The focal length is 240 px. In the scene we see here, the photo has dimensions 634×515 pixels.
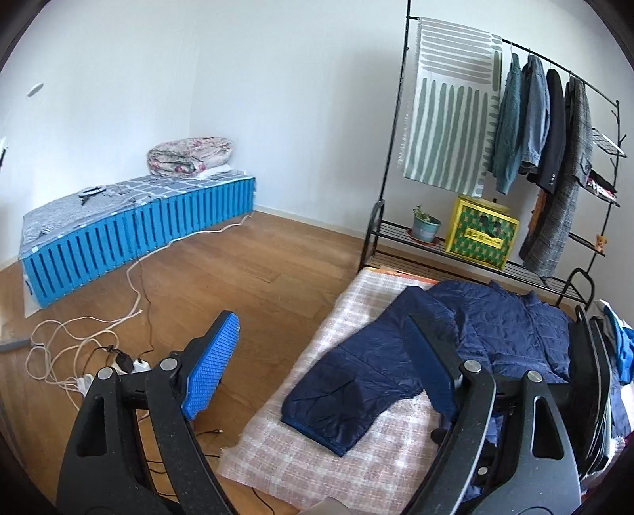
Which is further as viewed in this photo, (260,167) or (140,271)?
(260,167)

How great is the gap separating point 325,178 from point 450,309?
1418 millimetres

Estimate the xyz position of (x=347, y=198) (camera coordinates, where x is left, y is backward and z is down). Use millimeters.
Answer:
(-223, -1717, -391)

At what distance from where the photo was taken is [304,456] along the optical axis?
0.830ft

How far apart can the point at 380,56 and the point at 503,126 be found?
3.344 ft

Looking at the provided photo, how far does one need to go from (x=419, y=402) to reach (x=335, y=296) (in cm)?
78.6

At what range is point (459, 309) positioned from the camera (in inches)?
20.66

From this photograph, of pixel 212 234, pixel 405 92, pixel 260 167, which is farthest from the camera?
pixel 260 167

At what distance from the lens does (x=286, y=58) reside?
1508mm

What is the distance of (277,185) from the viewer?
1940 mm

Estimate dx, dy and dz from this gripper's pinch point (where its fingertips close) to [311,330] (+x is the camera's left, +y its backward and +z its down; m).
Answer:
(0.018, -0.765, 0.260)

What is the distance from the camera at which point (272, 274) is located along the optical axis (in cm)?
121.5

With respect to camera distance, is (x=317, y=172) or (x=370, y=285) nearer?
(x=370, y=285)

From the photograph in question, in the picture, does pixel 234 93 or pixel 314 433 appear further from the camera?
pixel 234 93

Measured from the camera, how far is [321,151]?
1689mm

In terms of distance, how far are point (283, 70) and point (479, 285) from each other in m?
1.97

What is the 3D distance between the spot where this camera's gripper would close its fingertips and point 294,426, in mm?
275

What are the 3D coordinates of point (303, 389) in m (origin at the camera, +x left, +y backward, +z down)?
(0.020, -0.359, 0.224)

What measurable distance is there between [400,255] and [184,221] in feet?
4.70

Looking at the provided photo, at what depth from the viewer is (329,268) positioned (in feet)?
4.38

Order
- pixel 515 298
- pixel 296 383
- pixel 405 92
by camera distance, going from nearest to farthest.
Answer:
pixel 296 383
pixel 515 298
pixel 405 92

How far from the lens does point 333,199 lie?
1768 millimetres

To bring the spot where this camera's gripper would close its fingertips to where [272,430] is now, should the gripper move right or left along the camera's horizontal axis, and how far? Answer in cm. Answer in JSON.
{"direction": "left", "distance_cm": 6.4}

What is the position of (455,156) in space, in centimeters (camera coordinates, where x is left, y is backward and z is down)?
(-67.3, -97.8, -46.3)

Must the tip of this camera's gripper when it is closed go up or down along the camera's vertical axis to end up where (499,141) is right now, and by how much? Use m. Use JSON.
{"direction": "up", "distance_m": 0.524}

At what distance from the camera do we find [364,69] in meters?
1.32

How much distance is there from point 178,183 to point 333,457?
183.8 centimetres
